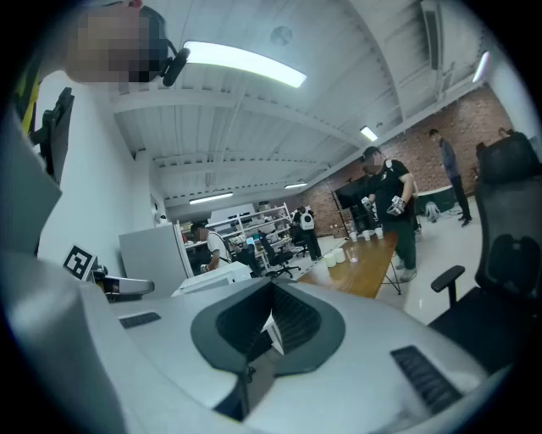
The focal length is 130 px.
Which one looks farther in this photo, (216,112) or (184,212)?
(184,212)

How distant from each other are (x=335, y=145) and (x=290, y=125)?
2062mm

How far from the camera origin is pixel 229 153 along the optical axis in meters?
2.50

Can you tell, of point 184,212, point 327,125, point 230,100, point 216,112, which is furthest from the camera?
point 184,212

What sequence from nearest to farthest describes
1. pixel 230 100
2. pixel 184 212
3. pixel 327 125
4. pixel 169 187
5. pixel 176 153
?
pixel 230 100 → pixel 176 153 → pixel 327 125 → pixel 169 187 → pixel 184 212

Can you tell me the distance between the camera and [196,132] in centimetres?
167.7

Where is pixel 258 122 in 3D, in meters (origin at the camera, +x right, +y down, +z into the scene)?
(-0.215, -1.632, 1.952)

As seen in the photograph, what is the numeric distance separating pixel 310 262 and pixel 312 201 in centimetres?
276.1

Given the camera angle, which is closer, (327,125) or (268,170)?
(327,125)

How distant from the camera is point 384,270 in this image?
583 millimetres

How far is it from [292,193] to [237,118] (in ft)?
12.81

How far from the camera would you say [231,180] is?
3.69 m

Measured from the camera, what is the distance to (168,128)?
134.7 centimetres

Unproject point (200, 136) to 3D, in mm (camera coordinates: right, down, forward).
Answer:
(-1181, -1318, 1787)

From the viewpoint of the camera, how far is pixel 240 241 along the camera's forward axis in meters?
2.33

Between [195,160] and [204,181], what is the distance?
994 mm

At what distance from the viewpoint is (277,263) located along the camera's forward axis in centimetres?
298.7

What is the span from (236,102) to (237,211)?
3.59 metres

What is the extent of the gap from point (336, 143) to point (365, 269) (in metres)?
3.92

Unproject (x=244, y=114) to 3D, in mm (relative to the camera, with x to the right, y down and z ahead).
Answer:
(-420, -1600, 1686)

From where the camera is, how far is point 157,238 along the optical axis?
87.4cm

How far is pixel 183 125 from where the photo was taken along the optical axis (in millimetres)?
1428

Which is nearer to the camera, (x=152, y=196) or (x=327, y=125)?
(x=152, y=196)
